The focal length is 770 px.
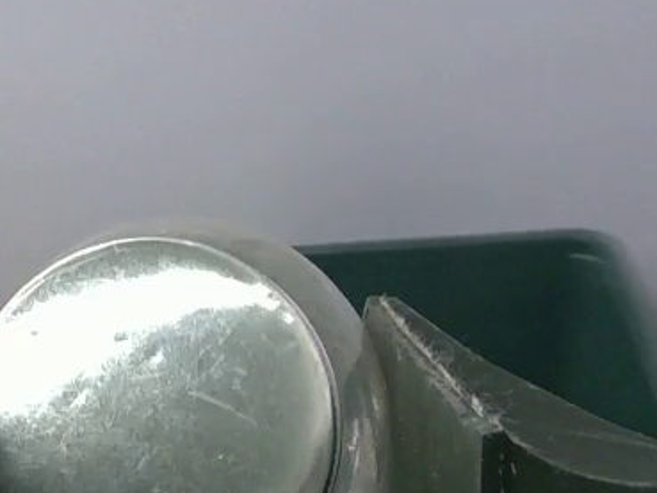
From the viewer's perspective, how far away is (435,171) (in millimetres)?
723

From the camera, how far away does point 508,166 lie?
729 millimetres

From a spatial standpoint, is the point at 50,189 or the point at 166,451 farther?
the point at 50,189

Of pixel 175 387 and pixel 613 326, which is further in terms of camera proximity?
pixel 613 326

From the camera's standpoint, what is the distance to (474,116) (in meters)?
0.70

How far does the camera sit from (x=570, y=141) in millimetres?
721

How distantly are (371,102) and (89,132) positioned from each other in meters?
0.25

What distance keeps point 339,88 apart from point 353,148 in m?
0.06

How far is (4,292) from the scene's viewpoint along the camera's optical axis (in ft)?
2.45

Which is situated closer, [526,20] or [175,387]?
[175,387]

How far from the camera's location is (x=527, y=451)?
0.252ft

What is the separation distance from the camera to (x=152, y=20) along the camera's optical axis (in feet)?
2.01

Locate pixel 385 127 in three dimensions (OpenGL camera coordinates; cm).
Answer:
(4.8, 10.6, -69.3)

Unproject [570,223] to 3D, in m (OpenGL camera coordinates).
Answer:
(0.224, 0.023, -0.769)

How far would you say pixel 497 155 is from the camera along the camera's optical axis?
721 millimetres

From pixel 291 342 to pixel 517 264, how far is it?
480 millimetres

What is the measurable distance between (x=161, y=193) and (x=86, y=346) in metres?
0.61

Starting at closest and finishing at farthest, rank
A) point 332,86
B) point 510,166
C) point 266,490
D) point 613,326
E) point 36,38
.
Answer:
point 266,490 < point 613,326 < point 36,38 < point 332,86 < point 510,166

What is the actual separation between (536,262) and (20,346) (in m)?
0.49

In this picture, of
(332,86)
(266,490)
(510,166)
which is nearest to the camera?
(266,490)

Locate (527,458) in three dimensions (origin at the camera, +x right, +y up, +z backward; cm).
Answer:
(1.8, -1.9, -7.6)

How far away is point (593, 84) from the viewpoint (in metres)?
0.69

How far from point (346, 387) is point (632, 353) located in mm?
402
